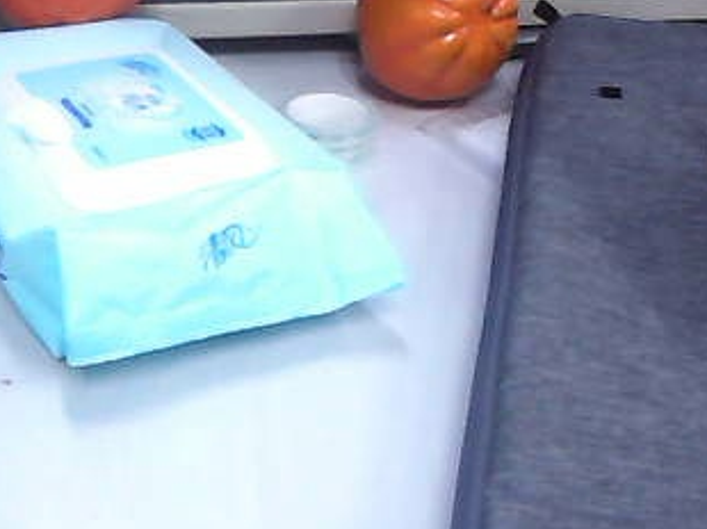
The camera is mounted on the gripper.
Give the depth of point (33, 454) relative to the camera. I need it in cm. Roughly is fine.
~30 cm
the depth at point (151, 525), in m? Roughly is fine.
~0.28 m
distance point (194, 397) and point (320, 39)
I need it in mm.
~284 mm
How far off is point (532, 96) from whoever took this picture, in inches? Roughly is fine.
~18 in
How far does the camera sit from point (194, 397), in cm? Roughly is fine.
~32 cm
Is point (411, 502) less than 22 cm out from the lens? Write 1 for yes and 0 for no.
0
